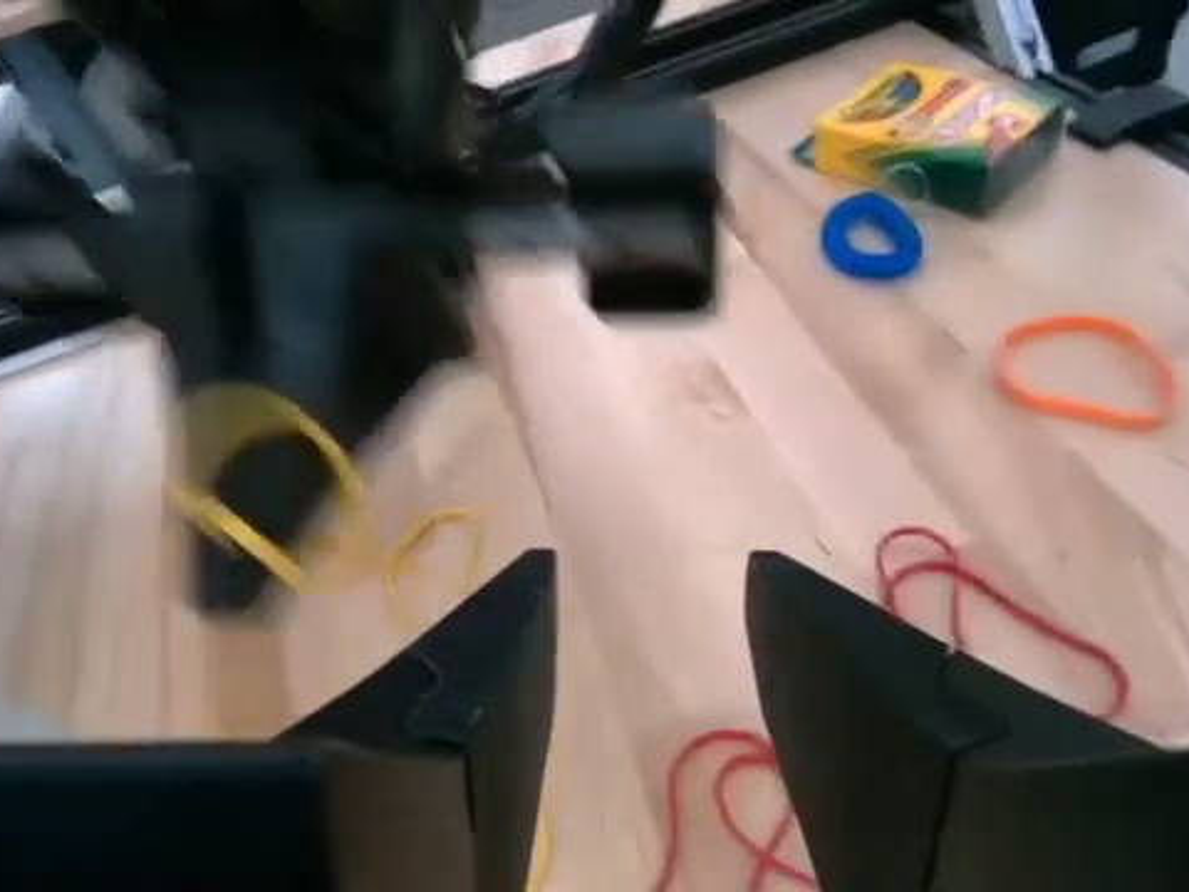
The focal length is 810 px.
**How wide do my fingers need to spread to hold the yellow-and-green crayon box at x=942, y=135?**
Roughly 10.5 centimeters

